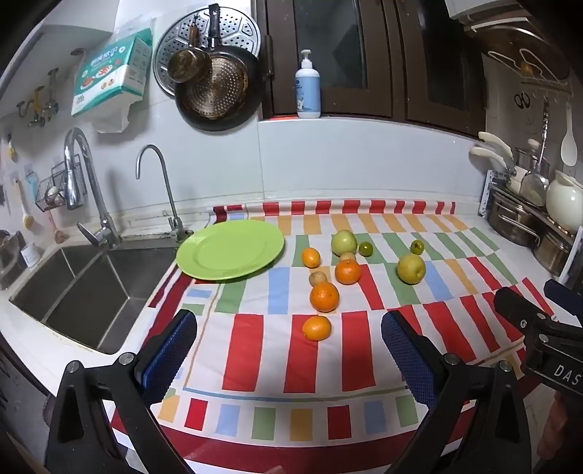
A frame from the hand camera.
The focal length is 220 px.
**What depth does the camera see point [472, 251] at? (Unit: cm) Digits only.**
39.6

**What's the range from the camera to point [265, 387]? (Unit: cm) Digits only.**
21.0

**Nearer to camera: point [365, 264], or point [274, 342]?**
point [274, 342]

**Now find how far point [365, 264] is from point [324, 160]. (Unit: cm) Digits only.**
29.2

**Point [324, 160] is how far from the camera? (Unit: cm) Digits only.**
53.3

**Is point [263, 204] less than 90 centimetres away from where the picture was taken?**
yes

**I'd like the distance from the camera to point [433, 89]. (Unit: cm) Digits only.**
44.6

